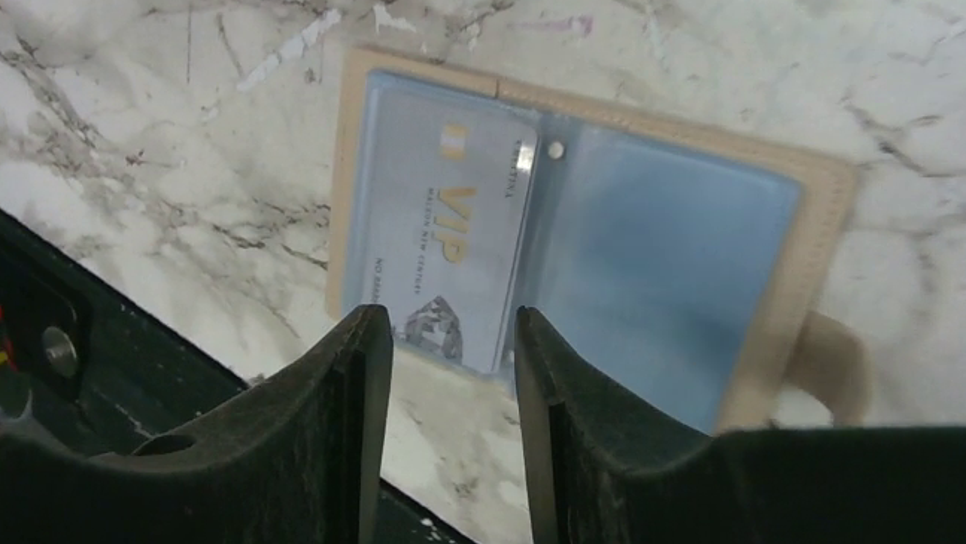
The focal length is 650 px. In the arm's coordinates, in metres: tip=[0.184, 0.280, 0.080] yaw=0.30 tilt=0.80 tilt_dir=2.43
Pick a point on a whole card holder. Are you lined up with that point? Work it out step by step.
Whole card holder: pixel (546, 200)
Spot straight below the gripper: (549, 262)
Gap right in the picture ≈ -0.001 m
Gap up in the picture ≈ 0.018 m
Picture right, in the arm's axes = (cos(yaw), sin(yaw)) = (cos(0.30), sin(0.30)) = (0.955, 0.296)
Picture up, in the arm's axes = (-sin(yaw), cos(yaw)) = (-0.296, 0.955)
Move = gap right × picture right + gap up × picture up = -0.001 × (0.955, 0.296) + 0.018 × (-0.296, 0.955) = (-0.006, 0.017) m
Goal = tip + move = (0.184, 0.280) + (-0.006, 0.017) = (0.178, 0.297) m
Length of the move = √((-0.006)² + 0.017²) = 0.018 m
Lined up (within 0.02 m)? 0.018 < 0.02, so yes
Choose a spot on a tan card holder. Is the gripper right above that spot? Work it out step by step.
Tan card holder: pixel (801, 349)
Spot straight below the gripper: (549, 262)
Gap right in the picture ≈ 0.072 m
Gap up in the picture ≈ -0.019 m
Picture right, in the arm's axes = (cos(yaw), sin(yaw)) = (cos(0.30), sin(0.30)) = (0.955, 0.296)
Picture up, in the arm's axes = (-sin(yaw), cos(yaw)) = (-0.296, 0.955)
Move = gap right × picture right + gap up × picture up = 0.072 × (0.955, 0.296) + (-0.019) × (-0.296, 0.955) = (0.074, 0.003) m
Goal = tip + move = (0.184, 0.280) + (0.074, 0.003) = (0.258, 0.283) m
Length of the move = √(0.074² + 0.003²) = 0.074 m
Lined up (within 0.02 m)? 0.074 ≥ 0.02, so no
